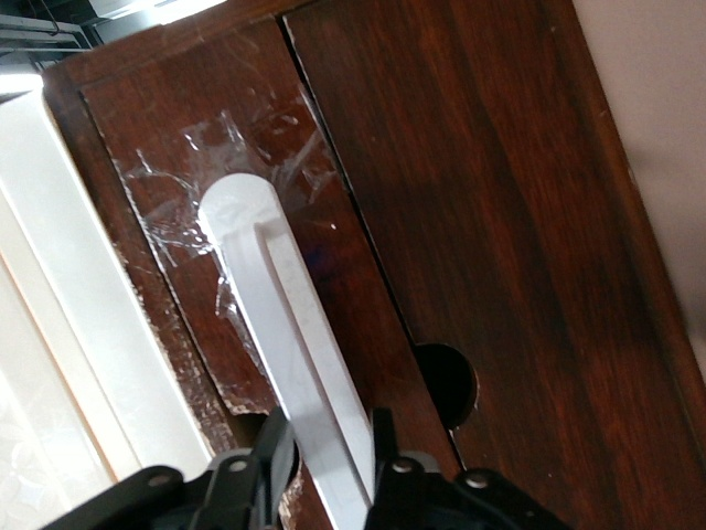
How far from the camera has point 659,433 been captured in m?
0.19

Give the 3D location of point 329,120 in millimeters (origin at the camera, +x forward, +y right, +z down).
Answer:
(167, -10, -59)

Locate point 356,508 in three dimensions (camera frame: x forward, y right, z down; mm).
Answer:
(151, 0, 84)

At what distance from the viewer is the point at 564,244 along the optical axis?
177mm

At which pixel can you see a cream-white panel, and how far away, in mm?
[62, 298], 168 mm

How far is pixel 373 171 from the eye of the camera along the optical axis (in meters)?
0.17

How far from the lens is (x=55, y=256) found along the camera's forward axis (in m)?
0.17

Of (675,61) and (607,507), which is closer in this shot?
(675,61)

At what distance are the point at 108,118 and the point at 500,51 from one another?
0.507 ft

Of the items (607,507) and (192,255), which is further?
(607,507)

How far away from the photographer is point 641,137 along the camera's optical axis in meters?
0.17

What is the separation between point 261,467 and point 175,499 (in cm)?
2.2

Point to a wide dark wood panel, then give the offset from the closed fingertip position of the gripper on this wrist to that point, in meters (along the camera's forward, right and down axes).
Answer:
(507,221), offset (0.011, 0.074, -0.073)

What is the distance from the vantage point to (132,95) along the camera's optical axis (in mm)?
162

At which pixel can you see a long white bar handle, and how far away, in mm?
(274,298), 142 mm

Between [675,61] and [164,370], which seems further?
[164,370]

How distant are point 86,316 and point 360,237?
11.3cm

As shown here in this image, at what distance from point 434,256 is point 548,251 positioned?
4.8cm

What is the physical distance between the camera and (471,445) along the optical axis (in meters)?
0.18

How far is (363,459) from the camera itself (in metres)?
0.16
